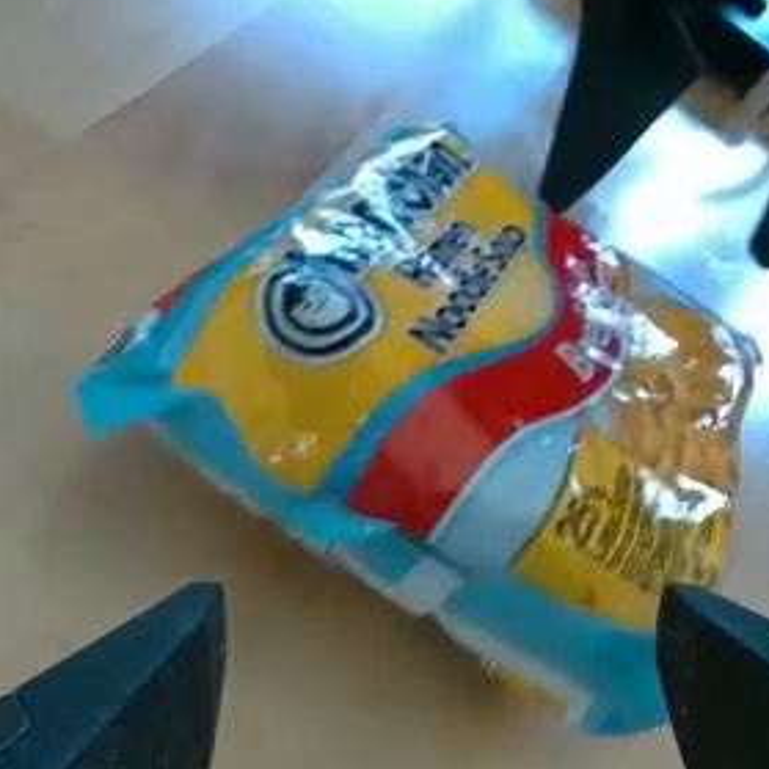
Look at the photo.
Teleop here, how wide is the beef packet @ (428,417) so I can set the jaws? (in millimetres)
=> around 108 mm
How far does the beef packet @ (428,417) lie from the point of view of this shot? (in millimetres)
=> around 156 mm
